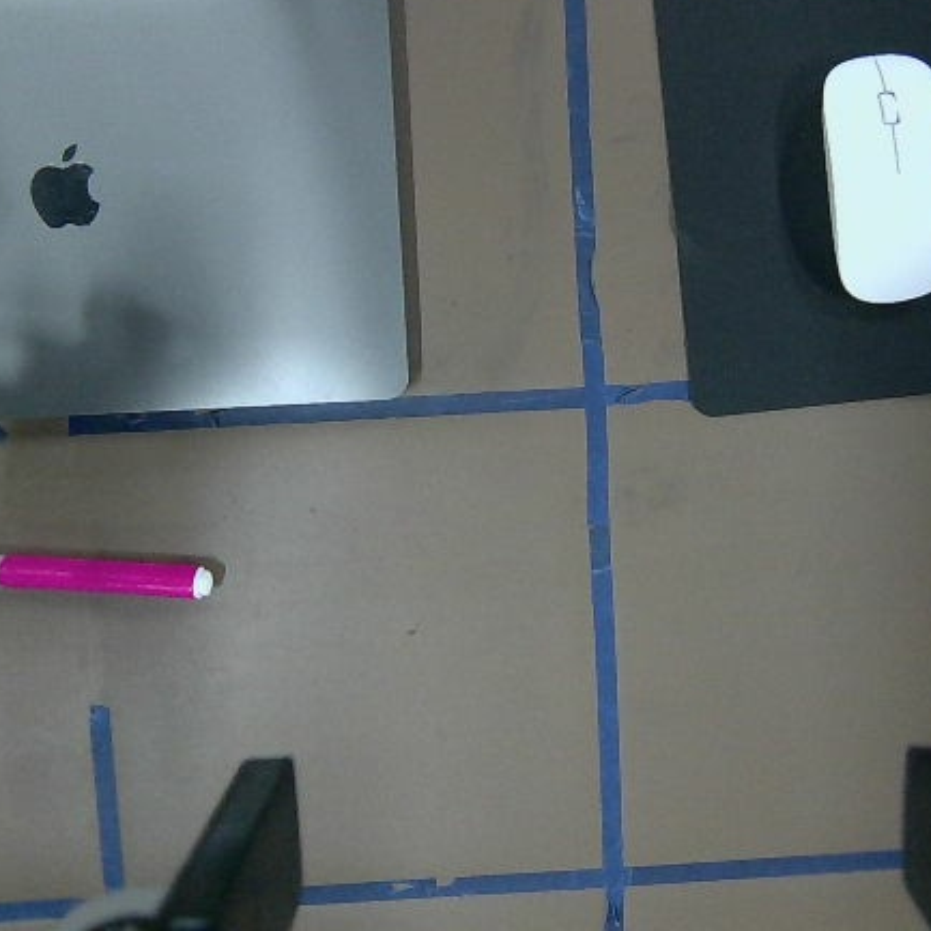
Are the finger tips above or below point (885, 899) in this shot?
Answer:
above
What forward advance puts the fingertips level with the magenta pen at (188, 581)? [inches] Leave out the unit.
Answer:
12
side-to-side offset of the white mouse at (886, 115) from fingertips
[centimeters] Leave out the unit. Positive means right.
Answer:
15
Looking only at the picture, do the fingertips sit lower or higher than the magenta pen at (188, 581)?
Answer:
lower
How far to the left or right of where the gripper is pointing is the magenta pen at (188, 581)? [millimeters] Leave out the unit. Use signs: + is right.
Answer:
-168
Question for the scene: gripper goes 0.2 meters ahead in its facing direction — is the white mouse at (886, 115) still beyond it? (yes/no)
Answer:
yes
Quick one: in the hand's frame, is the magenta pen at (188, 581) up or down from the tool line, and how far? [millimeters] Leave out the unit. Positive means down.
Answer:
49
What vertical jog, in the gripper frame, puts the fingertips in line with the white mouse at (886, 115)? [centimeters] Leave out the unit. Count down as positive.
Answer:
-16
